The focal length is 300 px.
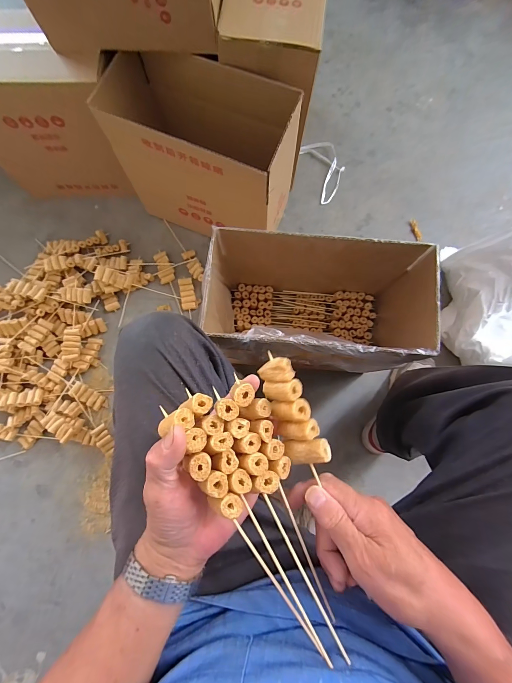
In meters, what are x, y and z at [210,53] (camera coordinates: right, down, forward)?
(-0.086, -0.551, 0.574)

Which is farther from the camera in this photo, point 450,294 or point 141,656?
point 450,294

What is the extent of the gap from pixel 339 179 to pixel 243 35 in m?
0.449

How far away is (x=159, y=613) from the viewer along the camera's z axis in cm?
25.0

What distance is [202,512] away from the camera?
0.255 metres

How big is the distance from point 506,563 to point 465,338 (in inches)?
21.69

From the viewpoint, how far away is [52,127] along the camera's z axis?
2.255 feet

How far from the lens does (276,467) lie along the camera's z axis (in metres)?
0.251

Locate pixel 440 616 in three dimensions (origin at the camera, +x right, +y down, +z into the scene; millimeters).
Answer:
(129, 191, 209)

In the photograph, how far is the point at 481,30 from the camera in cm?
95.8

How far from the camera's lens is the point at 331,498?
256 mm

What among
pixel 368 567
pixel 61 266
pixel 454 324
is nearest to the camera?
pixel 368 567

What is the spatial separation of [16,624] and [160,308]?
790mm

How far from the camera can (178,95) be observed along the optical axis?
0.700 meters

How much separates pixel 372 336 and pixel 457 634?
1.861 ft

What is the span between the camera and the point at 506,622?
0.271 meters

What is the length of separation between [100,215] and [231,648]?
3.349 feet

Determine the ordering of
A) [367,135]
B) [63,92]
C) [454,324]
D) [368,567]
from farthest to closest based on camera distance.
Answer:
[367,135] → [454,324] → [63,92] → [368,567]

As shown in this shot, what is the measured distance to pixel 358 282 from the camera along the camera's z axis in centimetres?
67.6

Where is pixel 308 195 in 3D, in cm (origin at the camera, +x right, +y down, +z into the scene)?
(15.7, -43.8, 89.9)

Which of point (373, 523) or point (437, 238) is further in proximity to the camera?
point (437, 238)

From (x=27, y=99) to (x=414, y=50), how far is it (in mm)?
1131

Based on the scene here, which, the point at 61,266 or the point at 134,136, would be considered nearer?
the point at 134,136
